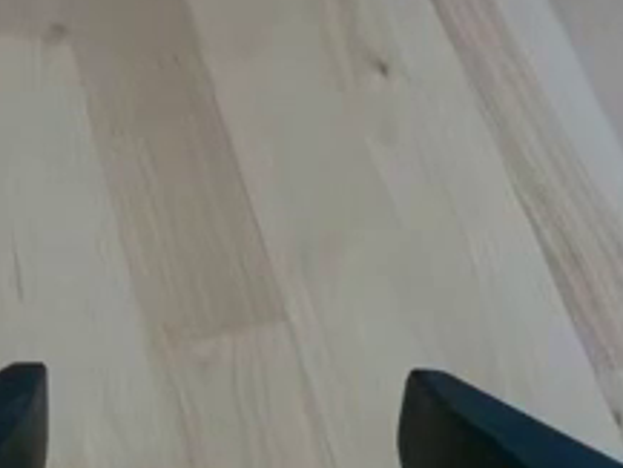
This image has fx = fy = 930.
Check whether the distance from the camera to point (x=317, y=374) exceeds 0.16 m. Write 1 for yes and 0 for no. 1
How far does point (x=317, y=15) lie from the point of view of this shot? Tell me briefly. It's 0.364 m away.
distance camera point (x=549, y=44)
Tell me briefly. Estimated at 0.382 m.
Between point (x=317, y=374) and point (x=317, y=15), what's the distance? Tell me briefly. Around 0.141 m, point to point.
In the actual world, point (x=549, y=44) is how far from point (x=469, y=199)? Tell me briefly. I'd say 0.080 m.
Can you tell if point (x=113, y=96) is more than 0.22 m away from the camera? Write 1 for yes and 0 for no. 1
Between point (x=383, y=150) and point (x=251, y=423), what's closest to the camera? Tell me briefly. Going with point (x=251, y=423).
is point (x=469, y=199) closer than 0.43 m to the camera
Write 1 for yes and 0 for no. 1
